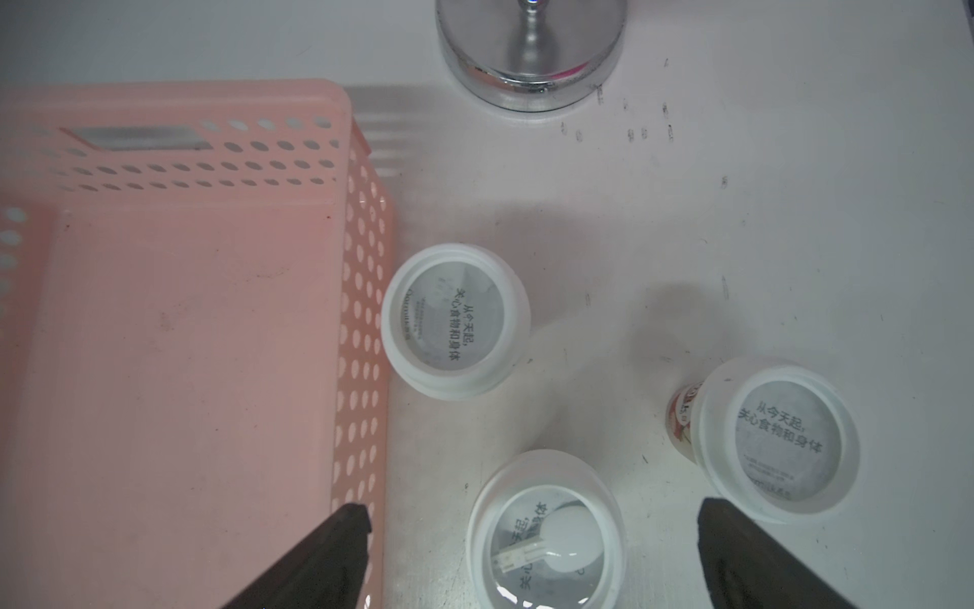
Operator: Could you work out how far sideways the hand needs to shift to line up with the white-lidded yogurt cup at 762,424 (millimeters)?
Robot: right: 115 mm
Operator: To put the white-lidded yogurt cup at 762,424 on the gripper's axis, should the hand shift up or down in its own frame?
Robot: down
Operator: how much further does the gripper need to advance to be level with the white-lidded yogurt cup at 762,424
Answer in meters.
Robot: 0.063 m
